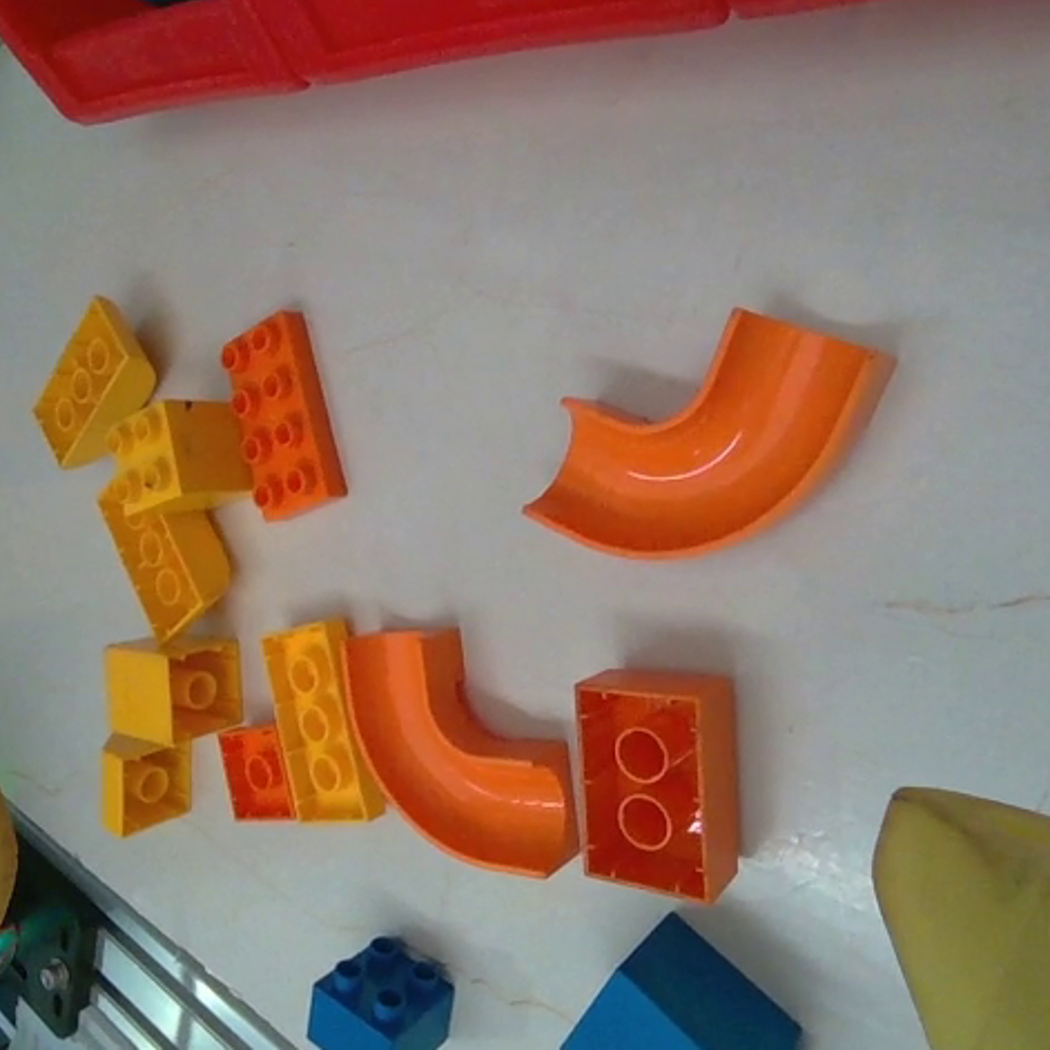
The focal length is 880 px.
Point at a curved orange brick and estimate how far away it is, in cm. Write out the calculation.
Pixel: (692, 482)
Endpoints: (548, 525), (878, 352)
Apparent span = sqrt((878 - 548)^2 + (525 - 352)^2) = 373 px
Real span ≈ 8.2 cm
Distance from the camera = focal length * real span / apparent span = 880 * 8.2 / 373 = 19.3 cm
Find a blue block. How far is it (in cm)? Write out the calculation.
Pixel: (384, 999)
Endpoints: (313, 993), (453, 993)
Apparent span = 453 - 313 = 140 px
Real span ≈ 4.2 cm
Distance from the camera = focal length * real span / apparent span = 880 * 4.2 / 140 = 26.4 cm
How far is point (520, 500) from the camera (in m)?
0.244
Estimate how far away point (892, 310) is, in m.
0.185
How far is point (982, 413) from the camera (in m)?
0.176
